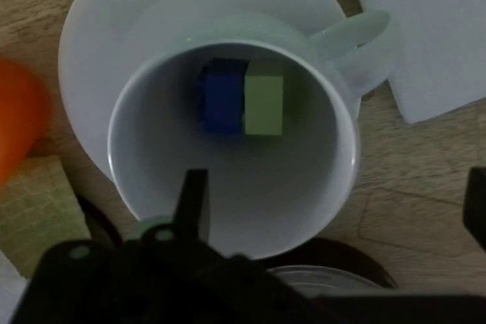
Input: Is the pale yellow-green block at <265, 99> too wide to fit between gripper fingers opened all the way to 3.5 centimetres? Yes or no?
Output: No.
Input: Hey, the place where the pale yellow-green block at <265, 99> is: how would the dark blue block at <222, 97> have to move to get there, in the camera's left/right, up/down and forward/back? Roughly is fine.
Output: Right 2 centimetres / down 0 centimetres / back 0 centimetres.
